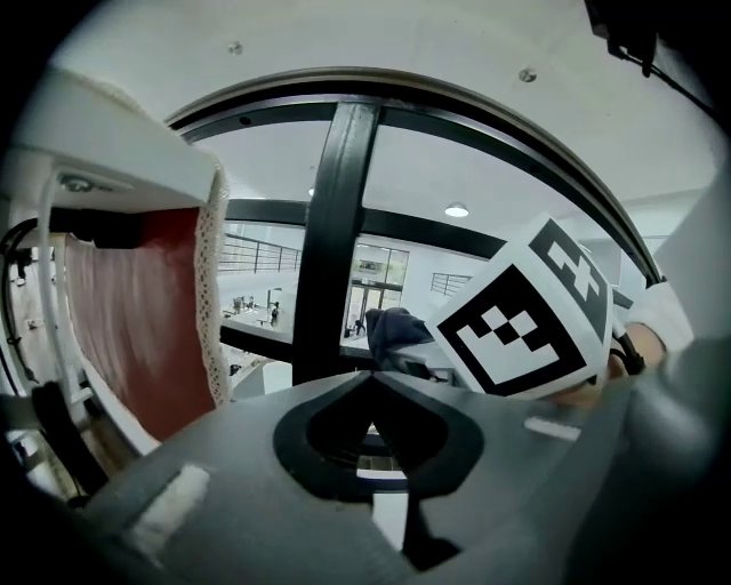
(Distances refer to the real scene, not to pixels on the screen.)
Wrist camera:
Query: What's the distance between the spot at (286, 378) and the spot at (275, 369)?
Result: 0.17 m
Query: Find the real distance, not the image one, between the spot at (270, 382) and the spot at (259, 184).
Result: 4.20 m
Query: What's the depth to the spot at (270, 382)?
Result: 1.86 m
Query: Please tell me the depth of the spot at (286, 378) as seen from the camera.
Result: 1.84 m
Query: From where this photo was taken, how far away is the spot at (259, 184)?
Result: 3.37 m
Query: What's the distance from my viewpoint to the spot at (275, 369)?
Result: 1.84 m
